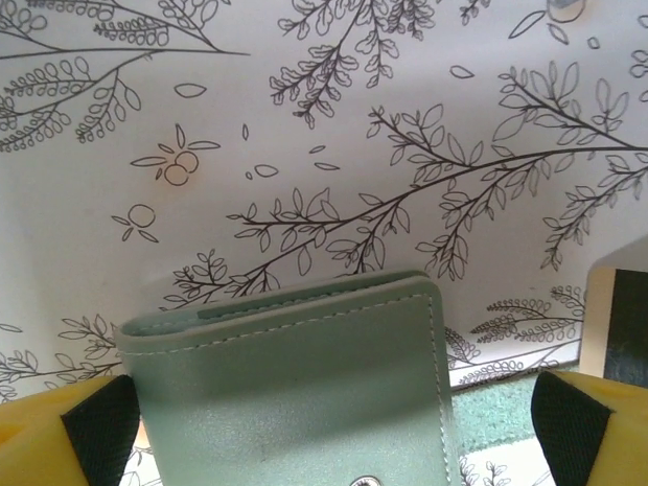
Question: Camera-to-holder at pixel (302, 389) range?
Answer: Its depth is about 9.7 centimeters.

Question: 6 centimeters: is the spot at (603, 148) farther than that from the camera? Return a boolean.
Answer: true

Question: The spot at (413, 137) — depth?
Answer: It's roughly 9.6 centimeters from the lens.

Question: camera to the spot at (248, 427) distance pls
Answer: The spot at (248, 427) sits about 9.6 centimeters away.

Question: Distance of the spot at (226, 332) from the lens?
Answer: The camera is 9.2 centimeters from the spot at (226, 332).

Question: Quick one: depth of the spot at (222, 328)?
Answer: Roughly 9.2 centimeters from the viewpoint.

